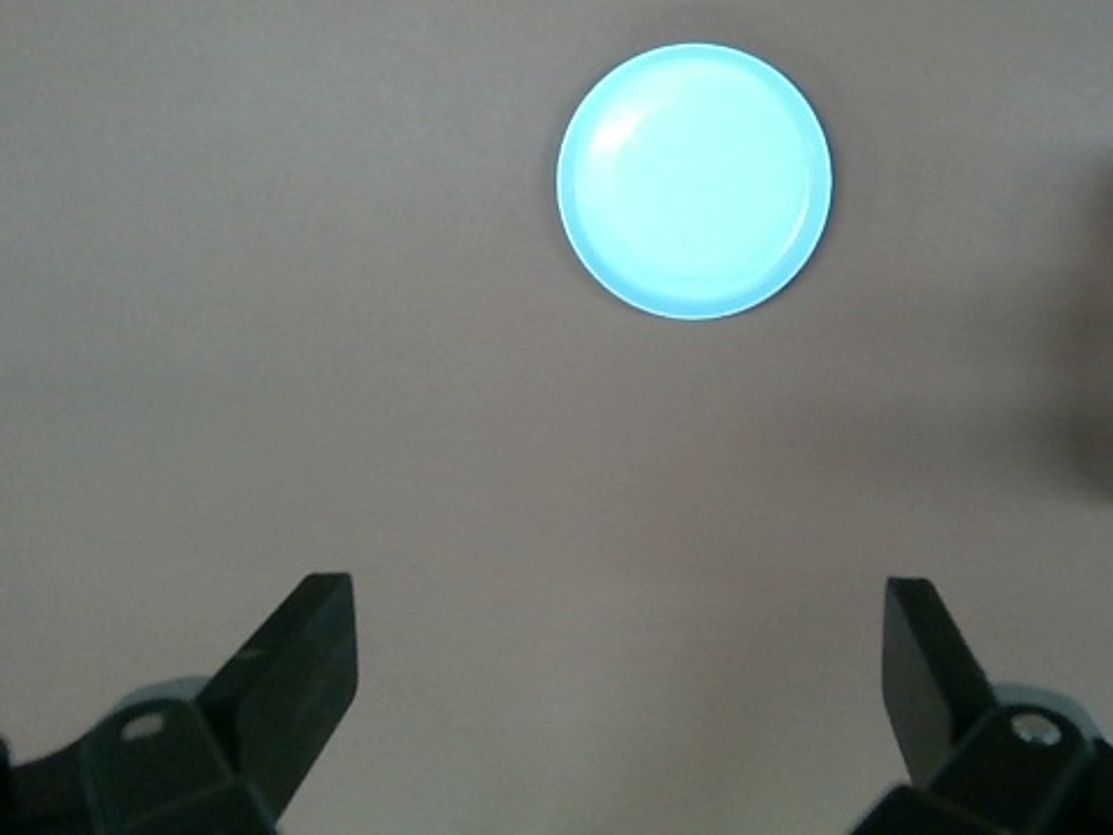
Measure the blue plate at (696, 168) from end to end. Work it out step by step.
Real size ≈ 18.5 cm
Edges: (598, 278), (791, 84)
Size in the image = sqrt((791 - 598)^2 + (278 - 84)^2) = 274 px
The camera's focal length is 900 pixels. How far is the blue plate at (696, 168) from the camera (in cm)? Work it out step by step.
Distance = focal length * real size / size in the image = 900 * 18.5 / 274 = 60.8 cm
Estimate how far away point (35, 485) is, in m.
0.67
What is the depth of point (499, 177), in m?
0.63
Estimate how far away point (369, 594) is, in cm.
67.2
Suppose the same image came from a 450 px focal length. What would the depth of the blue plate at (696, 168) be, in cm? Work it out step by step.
Distance = focal length * real size / size in the image = 450 * 18.5 / 274 = 30.4 cm
